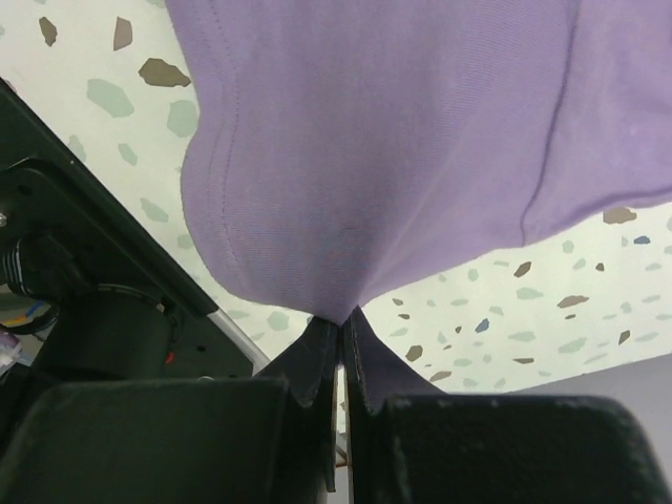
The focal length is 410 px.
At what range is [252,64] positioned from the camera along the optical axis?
0.548 ft

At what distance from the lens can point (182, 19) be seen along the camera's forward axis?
158 millimetres

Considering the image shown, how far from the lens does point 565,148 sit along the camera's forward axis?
203 mm

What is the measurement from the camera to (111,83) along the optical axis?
17.7 centimetres

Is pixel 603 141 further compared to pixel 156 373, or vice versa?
pixel 156 373

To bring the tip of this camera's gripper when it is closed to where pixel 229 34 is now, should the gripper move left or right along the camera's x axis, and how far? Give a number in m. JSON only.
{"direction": "left", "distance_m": 0.044}

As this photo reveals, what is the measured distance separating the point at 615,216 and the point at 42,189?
12.14 inches

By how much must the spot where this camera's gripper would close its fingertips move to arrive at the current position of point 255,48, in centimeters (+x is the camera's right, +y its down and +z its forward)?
(-3.4, -10.2, 1.5)

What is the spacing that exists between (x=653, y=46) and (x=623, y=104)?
0.025 meters

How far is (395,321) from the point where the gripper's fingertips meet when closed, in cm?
15.2

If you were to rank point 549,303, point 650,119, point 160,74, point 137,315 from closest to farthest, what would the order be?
point 160,74 → point 650,119 → point 137,315 → point 549,303

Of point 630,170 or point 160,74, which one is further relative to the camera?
point 630,170

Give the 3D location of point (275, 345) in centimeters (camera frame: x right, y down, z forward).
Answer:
(-5.1, 6.5, 30.7)

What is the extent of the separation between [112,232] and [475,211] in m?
0.198

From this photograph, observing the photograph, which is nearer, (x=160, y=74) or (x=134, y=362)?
(x=160, y=74)

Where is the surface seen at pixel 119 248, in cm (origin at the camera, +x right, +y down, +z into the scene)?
(-12.4, -0.6, 22.7)

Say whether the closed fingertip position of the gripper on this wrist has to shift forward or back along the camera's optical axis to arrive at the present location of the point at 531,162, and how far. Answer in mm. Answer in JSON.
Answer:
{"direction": "forward", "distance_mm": 58}

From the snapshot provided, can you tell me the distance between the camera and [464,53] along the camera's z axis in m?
0.168

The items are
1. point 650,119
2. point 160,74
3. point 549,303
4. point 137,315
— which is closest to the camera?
point 160,74

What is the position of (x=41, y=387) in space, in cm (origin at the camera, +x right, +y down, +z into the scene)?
(-12.6, 5.4, 16.9)

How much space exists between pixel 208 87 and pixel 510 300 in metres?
0.230

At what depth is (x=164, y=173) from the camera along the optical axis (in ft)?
0.680

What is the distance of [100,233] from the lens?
0.219 metres

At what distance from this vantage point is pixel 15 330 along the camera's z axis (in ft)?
0.892

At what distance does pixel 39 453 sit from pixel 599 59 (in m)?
0.223

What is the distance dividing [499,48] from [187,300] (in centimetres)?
22.3

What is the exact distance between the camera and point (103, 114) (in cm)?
18.6
